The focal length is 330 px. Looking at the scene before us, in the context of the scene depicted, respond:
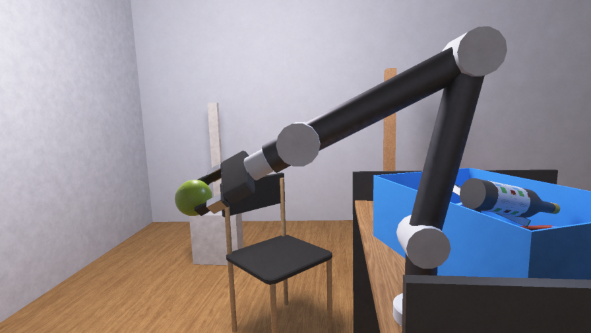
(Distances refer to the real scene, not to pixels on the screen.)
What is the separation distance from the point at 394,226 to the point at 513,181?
0.418 meters

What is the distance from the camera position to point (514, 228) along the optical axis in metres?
0.635

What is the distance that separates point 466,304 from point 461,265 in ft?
1.455

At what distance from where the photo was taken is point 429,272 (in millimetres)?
666

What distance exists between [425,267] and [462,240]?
0.179 meters

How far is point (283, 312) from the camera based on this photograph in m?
2.047

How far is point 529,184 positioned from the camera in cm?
102.8

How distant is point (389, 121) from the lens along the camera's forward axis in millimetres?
2732

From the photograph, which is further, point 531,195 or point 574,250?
point 531,195

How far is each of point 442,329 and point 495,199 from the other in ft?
1.685

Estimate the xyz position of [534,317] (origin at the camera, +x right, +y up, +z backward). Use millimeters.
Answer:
(270, -170, -378)

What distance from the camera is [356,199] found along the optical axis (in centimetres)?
169.2

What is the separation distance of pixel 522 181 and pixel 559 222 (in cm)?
15.8

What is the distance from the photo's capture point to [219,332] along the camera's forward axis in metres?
1.878

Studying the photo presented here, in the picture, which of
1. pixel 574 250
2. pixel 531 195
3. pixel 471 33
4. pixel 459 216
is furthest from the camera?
pixel 531 195

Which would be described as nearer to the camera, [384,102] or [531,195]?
[384,102]

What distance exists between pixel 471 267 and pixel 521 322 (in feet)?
1.300

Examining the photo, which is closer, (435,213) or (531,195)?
(435,213)

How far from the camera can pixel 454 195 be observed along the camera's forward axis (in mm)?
1267

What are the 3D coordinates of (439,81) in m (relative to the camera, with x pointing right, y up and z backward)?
(0.263, 0.155, -0.610)

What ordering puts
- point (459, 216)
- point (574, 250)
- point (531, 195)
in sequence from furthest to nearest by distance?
point (531, 195)
point (459, 216)
point (574, 250)

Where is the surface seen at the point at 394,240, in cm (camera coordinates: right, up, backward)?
(31.6, -23.4, -106.5)

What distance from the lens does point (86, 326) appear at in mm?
1976
